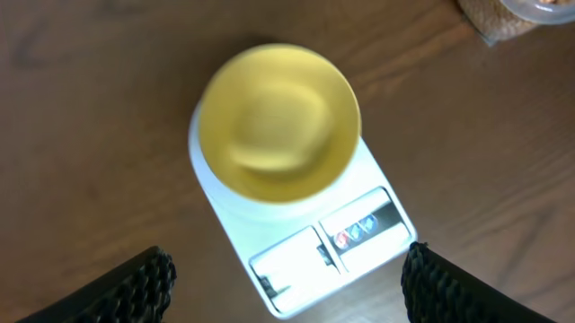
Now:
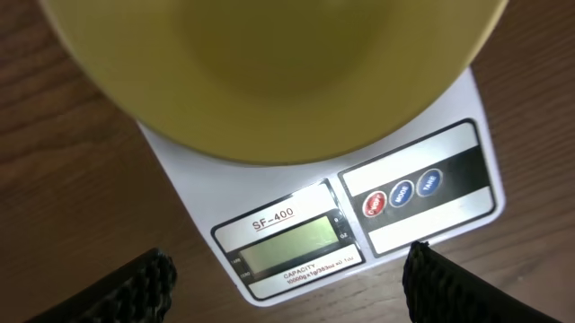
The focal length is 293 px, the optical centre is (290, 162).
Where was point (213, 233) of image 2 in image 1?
[250, 262]
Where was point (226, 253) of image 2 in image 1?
[257, 276]
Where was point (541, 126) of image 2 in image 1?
[429, 190]
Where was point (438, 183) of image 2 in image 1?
[375, 224]
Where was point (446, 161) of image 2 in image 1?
[375, 210]
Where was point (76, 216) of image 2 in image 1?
hidden
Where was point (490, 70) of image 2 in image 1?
[394, 162]
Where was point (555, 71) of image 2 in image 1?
[428, 161]
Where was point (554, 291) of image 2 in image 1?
hidden
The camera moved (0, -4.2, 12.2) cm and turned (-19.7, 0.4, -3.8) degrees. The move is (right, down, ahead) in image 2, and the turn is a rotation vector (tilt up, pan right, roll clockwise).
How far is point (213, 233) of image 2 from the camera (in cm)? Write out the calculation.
In image 1: (250, 262)
Lens distortion: small
With the camera's turn undone = (250, 262) rotated by (19.7, -0.4, 3.8) degrees = (247, 155)
Disparity in y = 155 - 233 = -78 px
Pixels from centre = 155 - 162 = -7 px
Depth = (focal length · move down - pixels from centre · move ahead) / disparity = (293 · (-4.2) - (-7) · 12.2) / (-78) = (-1230.6 - (-85.4)) / (-78) = -1145.2 / (-78) = 14.7 cm
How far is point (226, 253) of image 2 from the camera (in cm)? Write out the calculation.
In image 1: (257, 276)
Lens distortion: small
With the camera's turn undone = (257, 276) rotated by (19.7, -0.4, 3.8) degrees = (253, 168)
Disparity in y = 168 - 253 = -85 px
Pixels from centre = 168 - 162 = 6 px
Depth = (focal length · move down - pixels from centre · move ahead) / disparity = (293 · (-4.2) - 6 · 12.2) / (-85) = (-1230.6 - 73.2) / (-85) = -1303.8 / (-85) = 15.3 cm
